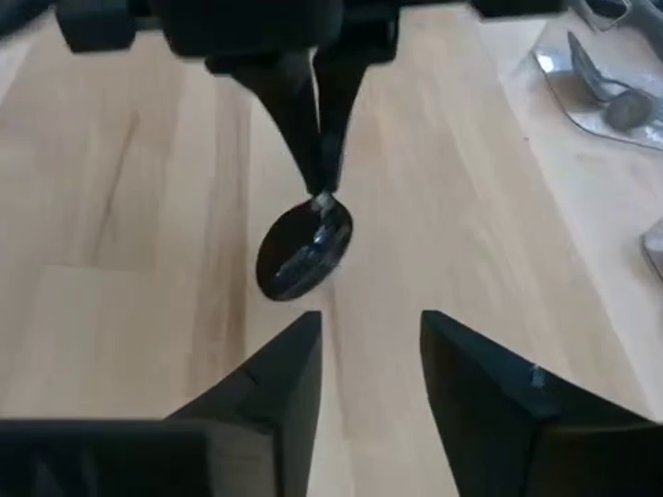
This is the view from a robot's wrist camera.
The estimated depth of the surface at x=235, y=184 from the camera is 264mm.
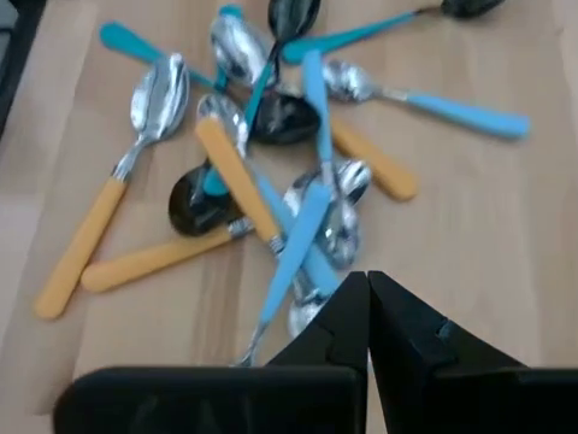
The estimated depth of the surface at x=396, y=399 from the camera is 74mm.
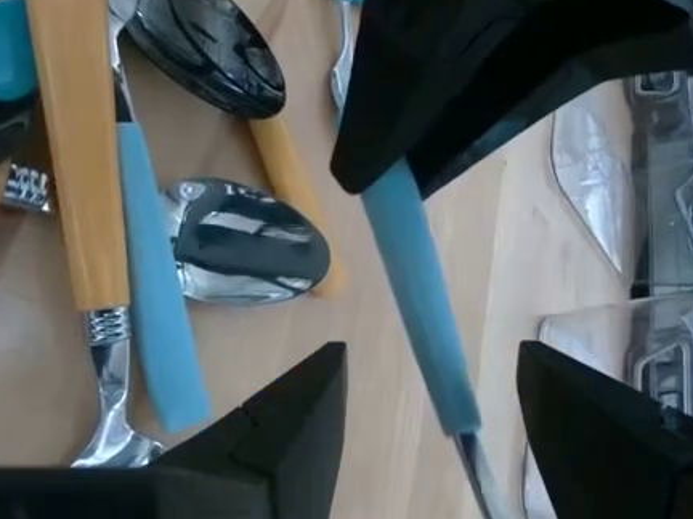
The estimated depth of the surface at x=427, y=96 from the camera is 105mm.
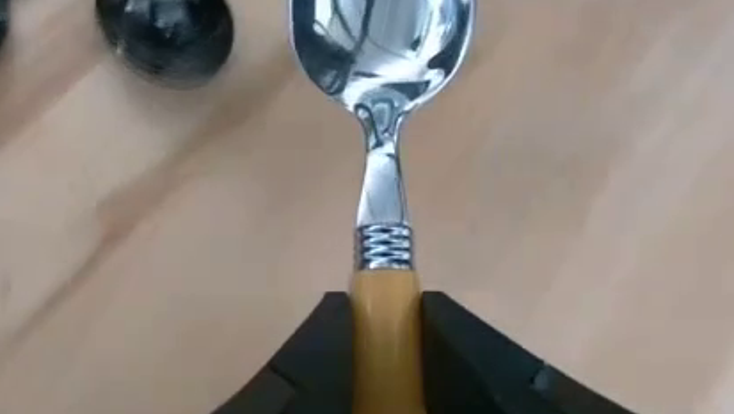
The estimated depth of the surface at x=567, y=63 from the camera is 231mm.
